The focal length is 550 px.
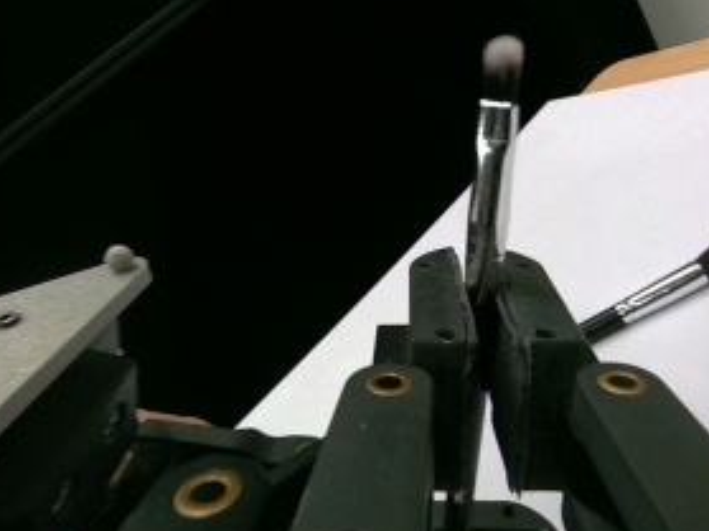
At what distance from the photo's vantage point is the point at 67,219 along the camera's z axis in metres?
1.10

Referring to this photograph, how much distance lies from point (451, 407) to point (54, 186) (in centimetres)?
116.3

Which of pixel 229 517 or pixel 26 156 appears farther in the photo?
pixel 26 156

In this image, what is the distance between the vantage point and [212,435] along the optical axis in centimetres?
15.9

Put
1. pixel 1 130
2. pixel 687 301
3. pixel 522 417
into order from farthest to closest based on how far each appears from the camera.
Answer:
pixel 1 130 > pixel 687 301 > pixel 522 417

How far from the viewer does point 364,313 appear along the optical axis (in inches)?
19.32

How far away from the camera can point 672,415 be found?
0.06 m

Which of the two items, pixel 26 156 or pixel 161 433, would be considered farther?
pixel 26 156

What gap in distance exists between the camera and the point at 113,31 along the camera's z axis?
3.607ft

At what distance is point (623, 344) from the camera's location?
0.876 feet

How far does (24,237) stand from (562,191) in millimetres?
1012

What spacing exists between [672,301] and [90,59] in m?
1.13

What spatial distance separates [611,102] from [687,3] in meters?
1.23

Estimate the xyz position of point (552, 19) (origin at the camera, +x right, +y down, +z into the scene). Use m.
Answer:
(0.524, -0.650, 1.392)

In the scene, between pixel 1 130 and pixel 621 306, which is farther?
pixel 1 130

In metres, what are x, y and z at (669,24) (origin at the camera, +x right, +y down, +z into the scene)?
(0.883, -0.678, 1.437)

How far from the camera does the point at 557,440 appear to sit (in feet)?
0.25

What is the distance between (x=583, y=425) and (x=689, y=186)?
1.042 feet

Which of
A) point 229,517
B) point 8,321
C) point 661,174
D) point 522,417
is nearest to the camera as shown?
point 229,517

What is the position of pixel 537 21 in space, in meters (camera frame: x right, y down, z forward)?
(0.486, -0.646, 1.403)

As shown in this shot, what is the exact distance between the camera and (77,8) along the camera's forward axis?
3.535 feet

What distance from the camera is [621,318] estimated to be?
0.887ft

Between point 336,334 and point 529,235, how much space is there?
0.19 metres
